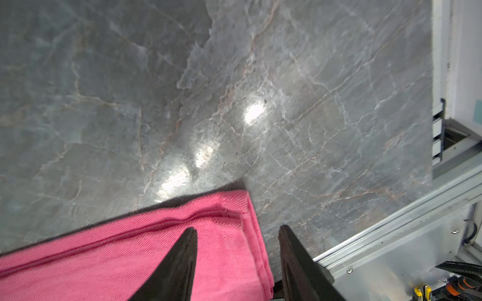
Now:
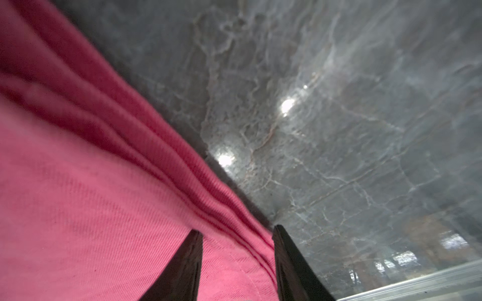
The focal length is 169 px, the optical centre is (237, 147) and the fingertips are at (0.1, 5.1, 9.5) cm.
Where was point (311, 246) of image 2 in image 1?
[295, 178]
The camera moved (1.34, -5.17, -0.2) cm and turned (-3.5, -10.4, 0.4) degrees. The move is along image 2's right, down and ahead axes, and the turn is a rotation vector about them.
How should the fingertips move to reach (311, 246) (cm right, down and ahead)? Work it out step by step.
In image 1: (295, 178)
Lens distortion: small
Without the rotation = (295, 178) rotated by (3.5, 10.4, -0.4) degrees = (331, 169)
Parallax in y = 169 − 246 = -77 px
Pixels from centre = 169 − 147 = 22 px
Depth = (focal length × move down − pixels from centre × move ahead) ÷ parallax = (169 × (-5.17) − 22 × (-0.2)) ÷ (-77) = (-873.73 − (-4.4)) ÷ (-77) = -869.33 ÷ (-77) = 11.3 cm
Right of the camera ≈ 4.9 cm
Down from the camera ≈ 6.2 cm
From the fingertips = (right, down, depth) − fingertips = (4.9, 6.2, 11.3) − (0.1, 5.1, 9.5) = (4.8, 1.1, 1.8) cm
Is that point where the fingertips would close? maybe
